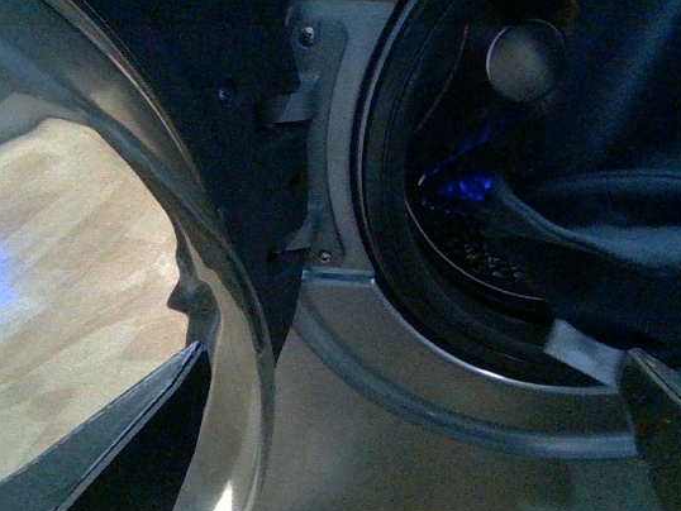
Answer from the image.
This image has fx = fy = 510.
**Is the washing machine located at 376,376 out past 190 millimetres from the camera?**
Yes

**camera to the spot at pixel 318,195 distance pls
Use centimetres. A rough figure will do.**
It's 35 centimetres away.

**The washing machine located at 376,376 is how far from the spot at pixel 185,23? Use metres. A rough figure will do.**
roughly 0.32 metres

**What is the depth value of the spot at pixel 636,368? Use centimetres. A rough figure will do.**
About 9 centimetres.

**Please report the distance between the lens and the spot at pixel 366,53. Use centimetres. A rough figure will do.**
About 30 centimetres from the camera.

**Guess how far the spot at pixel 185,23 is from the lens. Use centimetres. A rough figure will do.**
Close to 20 centimetres.

